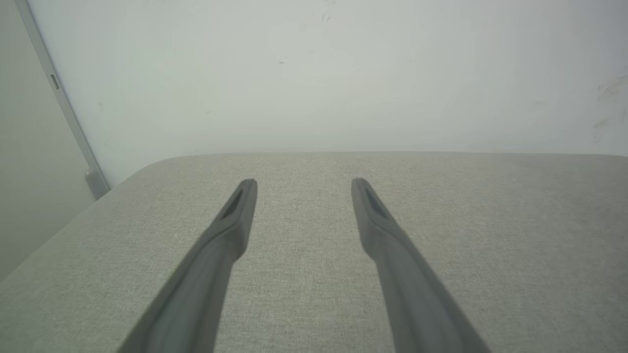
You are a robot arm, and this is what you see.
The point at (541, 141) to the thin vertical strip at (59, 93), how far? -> Straight line: 52.2 in.
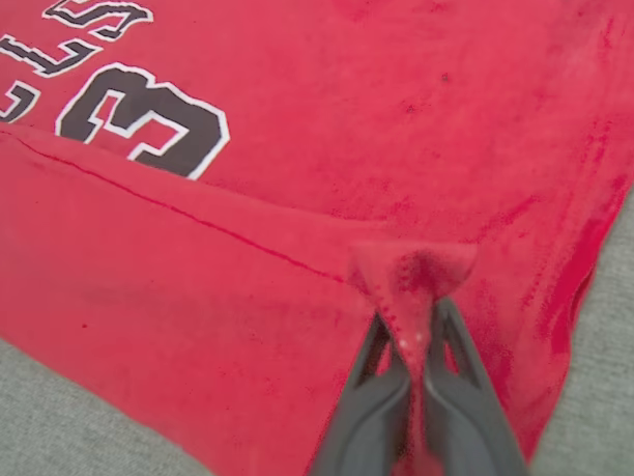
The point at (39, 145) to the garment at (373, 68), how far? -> Straight line: 5.3 in.
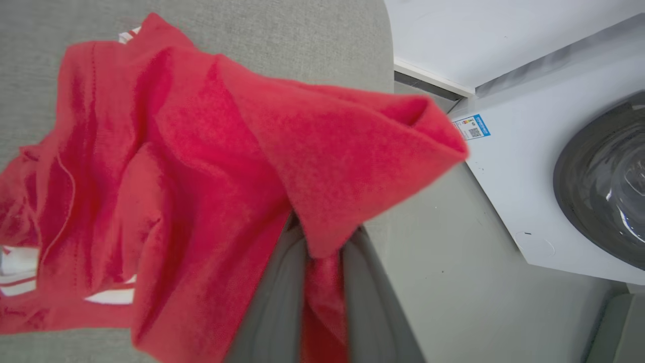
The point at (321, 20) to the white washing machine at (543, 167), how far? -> Straight line: 32.0 in.
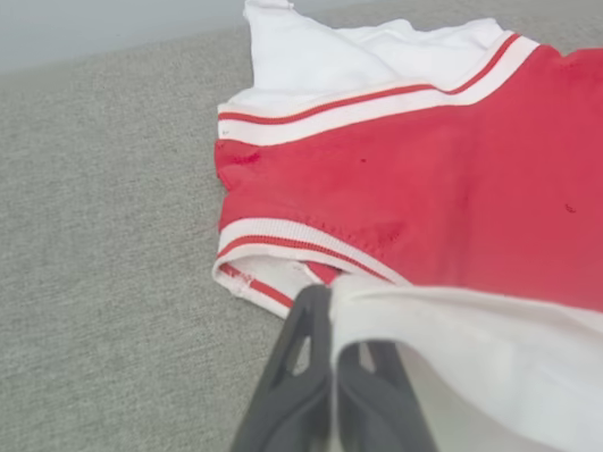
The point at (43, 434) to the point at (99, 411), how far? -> Straight line: 0.7 in.
